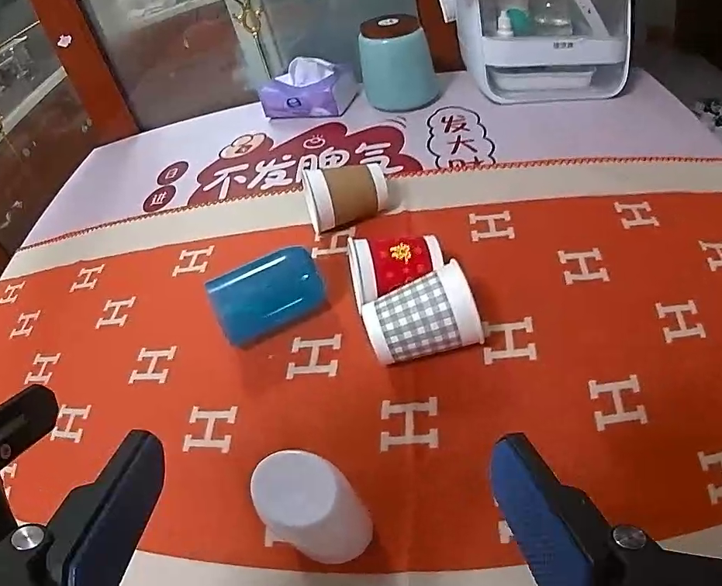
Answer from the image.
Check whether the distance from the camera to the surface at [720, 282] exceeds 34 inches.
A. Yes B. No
B.
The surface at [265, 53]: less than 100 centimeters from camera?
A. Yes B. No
A.
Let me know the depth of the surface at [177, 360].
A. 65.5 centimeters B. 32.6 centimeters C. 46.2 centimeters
C.
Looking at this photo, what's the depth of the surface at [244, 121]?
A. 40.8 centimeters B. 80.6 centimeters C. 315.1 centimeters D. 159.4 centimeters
B.
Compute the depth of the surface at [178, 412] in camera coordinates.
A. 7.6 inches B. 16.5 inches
B.
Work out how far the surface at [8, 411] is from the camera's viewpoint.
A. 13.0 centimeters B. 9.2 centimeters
A.
